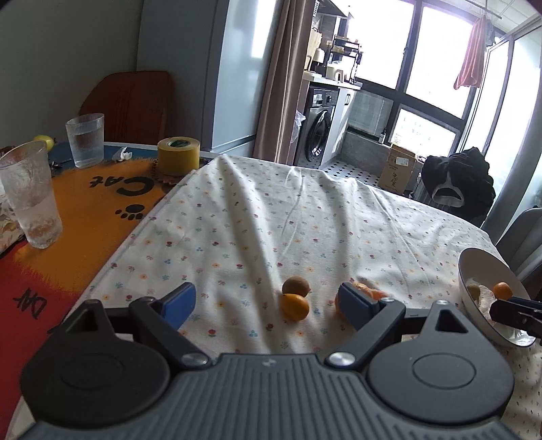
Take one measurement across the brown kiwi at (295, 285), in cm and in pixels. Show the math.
True size ~ 2.7 cm
Edge pixels: (283, 283), (310, 288)
Size in the image = sqrt((310 - 283)**2 + (288 - 283)**2) = 27 px
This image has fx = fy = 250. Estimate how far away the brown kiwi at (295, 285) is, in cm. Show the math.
Depth = focal length * true size / size in the image = 250 * 2.7 / 27 = 25.0 cm
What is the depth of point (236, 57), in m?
0.788
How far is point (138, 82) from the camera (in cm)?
80.6
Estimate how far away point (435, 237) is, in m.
0.402
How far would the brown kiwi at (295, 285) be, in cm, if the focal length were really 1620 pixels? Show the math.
Depth = focal length * true size / size in the image = 1620 * 2.7 / 27 = 162.0 cm
